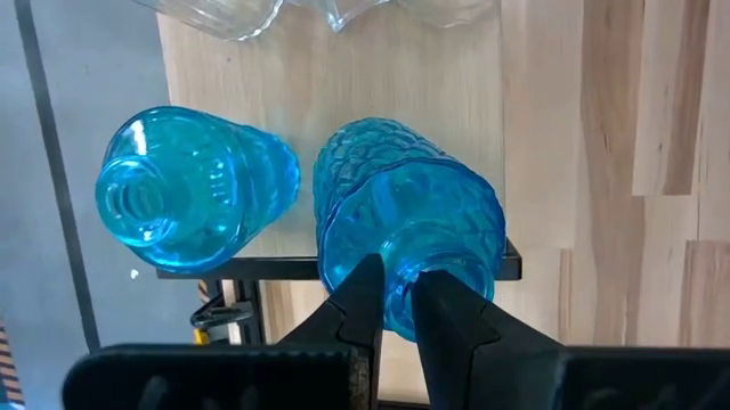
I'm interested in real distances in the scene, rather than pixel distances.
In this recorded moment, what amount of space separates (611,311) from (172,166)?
0.374 meters

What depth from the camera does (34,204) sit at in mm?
1513

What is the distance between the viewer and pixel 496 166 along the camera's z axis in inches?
7.73

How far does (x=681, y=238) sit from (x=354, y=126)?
31.5 cm

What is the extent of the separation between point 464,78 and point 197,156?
0.135 metres

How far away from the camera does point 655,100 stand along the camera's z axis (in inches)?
11.81

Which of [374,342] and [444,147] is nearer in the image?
[374,342]

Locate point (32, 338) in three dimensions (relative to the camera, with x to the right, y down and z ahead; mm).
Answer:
(-1512, 590, 1650)

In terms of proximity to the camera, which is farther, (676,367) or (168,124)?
(168,124)

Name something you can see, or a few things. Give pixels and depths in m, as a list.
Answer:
- textured teal vase (399, 195): 0.107 m

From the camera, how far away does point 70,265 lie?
1530 mm

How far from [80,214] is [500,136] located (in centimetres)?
177.3

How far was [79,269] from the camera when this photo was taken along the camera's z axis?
5.005ft

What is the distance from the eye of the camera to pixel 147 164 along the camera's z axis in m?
0.135

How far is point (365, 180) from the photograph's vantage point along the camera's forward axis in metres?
0.111

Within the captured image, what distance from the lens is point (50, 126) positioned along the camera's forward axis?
1434mm

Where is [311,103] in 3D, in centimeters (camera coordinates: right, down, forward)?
(-3.2, -6.0, 21.0)

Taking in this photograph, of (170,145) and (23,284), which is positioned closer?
(170,145)
